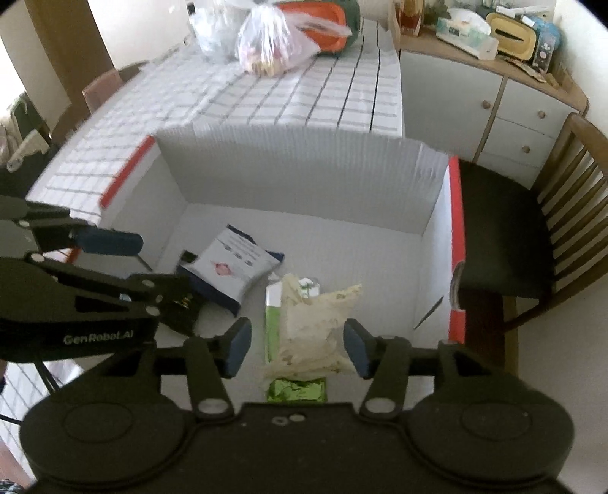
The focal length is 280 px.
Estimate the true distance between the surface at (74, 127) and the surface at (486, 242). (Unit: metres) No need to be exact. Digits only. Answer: 1.31
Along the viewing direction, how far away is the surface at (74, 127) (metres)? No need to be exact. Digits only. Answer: 0.66
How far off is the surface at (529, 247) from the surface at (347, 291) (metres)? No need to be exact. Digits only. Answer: 0.71
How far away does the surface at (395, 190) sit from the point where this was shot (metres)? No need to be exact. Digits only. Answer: 0.22
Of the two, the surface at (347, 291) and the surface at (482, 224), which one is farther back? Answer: surface at (482, 224)
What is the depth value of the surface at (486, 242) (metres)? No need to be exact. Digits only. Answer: 0.60
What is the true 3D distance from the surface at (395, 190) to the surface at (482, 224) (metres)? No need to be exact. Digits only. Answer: 0.57
